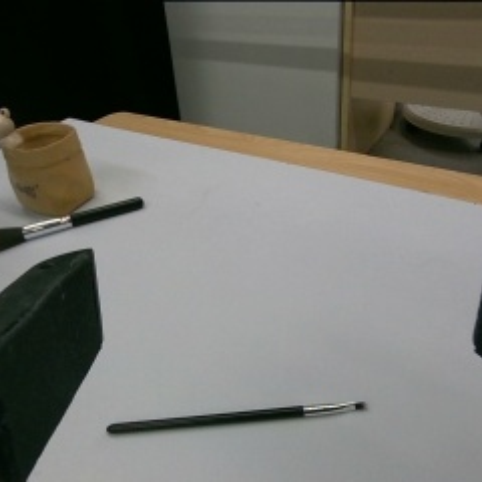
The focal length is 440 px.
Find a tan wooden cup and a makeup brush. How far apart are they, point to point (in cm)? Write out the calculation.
Tan wooden cup: at (49, 173), depth ≈ 42.4 cm
Makeup brush: at (9, 235), depth ≈ 41.0 cm
Offset across the image ≈ 6.9 cm
Depth offset = 42.4 − 41.0 = 1.4 cm
Distance = √(offset across the image² + depth offset²) = √(6.9² + 1.4²) = 7.0 cm
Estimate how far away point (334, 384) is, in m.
0.264
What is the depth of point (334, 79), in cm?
149.3
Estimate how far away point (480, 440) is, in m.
0.228
